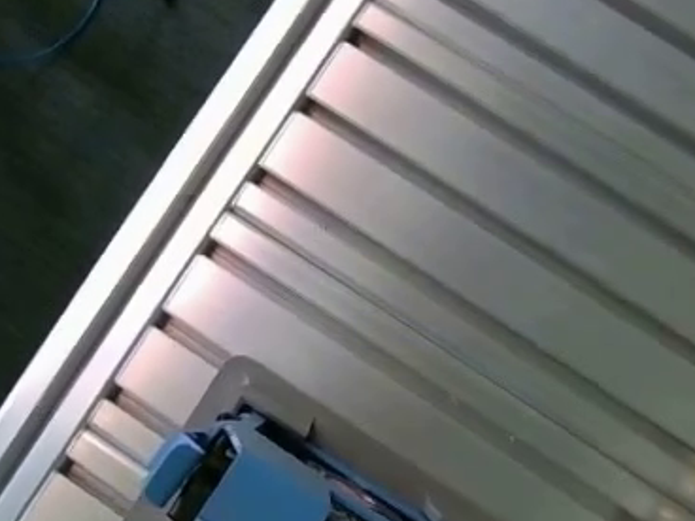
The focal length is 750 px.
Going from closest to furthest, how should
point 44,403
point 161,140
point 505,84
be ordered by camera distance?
point 44,403 → point 505,84 → point 161,140

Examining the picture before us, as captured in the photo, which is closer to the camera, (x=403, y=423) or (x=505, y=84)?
(x=403, y=423)

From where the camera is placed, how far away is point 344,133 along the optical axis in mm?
353

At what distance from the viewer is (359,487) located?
28.7 cm

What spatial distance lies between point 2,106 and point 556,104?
1.079 meters

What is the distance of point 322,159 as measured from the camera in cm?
34.9

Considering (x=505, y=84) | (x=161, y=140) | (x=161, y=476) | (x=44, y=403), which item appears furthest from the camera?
(x=161, y=140)

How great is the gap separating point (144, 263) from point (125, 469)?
0.095m

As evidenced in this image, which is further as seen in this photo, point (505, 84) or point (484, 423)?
point (505, 84)

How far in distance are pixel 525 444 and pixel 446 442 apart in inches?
1.40

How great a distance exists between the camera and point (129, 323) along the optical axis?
33.4 centimetres

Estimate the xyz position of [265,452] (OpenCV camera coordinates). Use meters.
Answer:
(-0.021, 0.050, 0.189)

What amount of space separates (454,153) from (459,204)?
0.078 ft

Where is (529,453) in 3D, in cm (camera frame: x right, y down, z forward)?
(8.1, 8.7, 33.2)

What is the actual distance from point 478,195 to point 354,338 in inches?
3.40

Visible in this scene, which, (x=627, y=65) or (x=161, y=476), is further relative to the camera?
(x=627, y=65)

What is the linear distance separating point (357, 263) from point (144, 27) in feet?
3.317

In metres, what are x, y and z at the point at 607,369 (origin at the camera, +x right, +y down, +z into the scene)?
(0.116, 0.049, 0.338)

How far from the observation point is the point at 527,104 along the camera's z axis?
13.96 inches

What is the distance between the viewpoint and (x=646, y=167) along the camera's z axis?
1.154ft

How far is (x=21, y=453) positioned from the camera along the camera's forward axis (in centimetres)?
33.0

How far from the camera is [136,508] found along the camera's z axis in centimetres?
31.6

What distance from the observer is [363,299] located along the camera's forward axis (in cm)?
34.0
